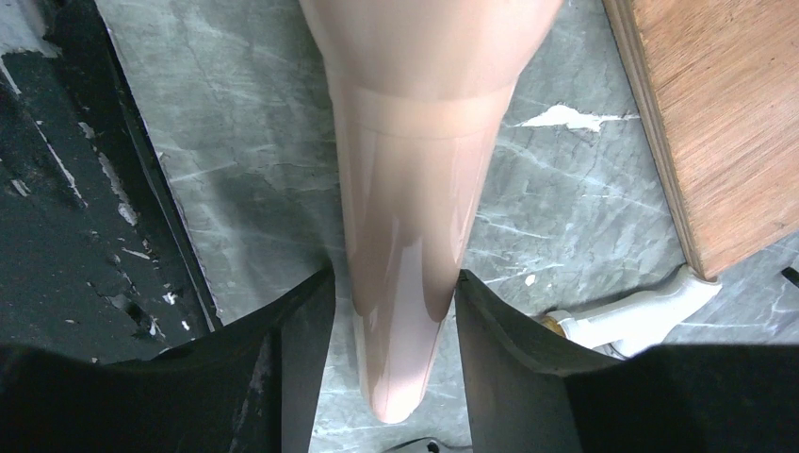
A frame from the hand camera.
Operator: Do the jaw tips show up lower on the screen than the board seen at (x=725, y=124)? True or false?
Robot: True.
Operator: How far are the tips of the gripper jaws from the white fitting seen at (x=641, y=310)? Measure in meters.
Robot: roughly 0.149 m
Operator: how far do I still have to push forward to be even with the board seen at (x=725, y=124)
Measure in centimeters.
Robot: Looks like 2.9 cm.
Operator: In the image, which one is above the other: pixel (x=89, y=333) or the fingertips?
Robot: In the image, the fingertips are above pixel (x=89, y=333).
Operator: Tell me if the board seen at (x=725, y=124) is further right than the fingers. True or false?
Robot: true
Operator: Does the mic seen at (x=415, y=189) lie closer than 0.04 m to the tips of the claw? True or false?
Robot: false
